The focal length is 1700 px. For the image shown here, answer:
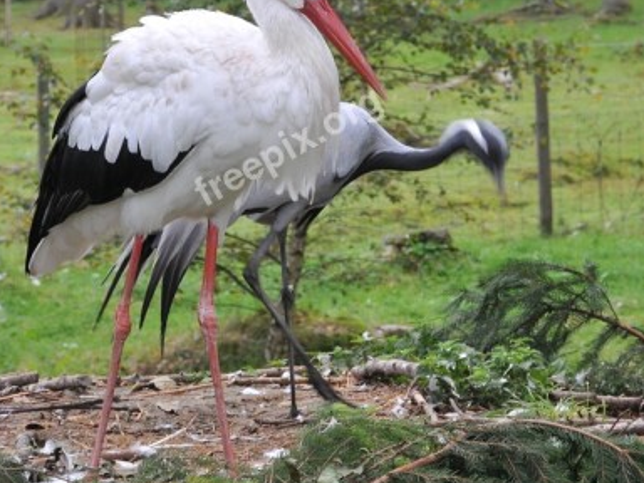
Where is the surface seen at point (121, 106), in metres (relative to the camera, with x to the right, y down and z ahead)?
(-0.72, -0.49, 6.12)

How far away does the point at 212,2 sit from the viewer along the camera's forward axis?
9932 mm

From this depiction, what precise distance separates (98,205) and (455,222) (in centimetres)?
850

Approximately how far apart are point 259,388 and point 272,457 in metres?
1.71

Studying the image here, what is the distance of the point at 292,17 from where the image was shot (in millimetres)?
6099

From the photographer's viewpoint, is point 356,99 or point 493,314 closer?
point 493,314

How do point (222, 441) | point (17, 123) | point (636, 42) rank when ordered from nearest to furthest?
point (222, 441) < point (17, 123) < point (636, 42)

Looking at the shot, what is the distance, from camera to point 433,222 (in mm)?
14541

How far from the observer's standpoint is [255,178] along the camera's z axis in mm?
6197

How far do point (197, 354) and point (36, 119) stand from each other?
5.74 feet

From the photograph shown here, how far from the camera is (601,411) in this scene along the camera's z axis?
6.45 meters

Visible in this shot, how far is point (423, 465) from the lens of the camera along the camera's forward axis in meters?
4.95

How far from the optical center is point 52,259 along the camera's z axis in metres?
6.75

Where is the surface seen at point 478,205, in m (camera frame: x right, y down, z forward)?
(1.37, -0.31, 14.82)

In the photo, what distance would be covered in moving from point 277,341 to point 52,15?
2279 centimetres

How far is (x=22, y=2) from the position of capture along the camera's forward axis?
3502 centimetres

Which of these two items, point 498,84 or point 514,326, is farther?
point 498,84

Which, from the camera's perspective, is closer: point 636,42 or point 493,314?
point 493,314

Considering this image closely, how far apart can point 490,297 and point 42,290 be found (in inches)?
256

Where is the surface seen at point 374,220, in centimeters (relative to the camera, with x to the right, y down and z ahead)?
(45, -18, 1457)

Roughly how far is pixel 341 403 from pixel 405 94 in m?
12.5

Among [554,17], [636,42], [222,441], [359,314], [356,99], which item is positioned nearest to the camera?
[222,441]

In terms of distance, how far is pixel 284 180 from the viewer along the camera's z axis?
6310mm
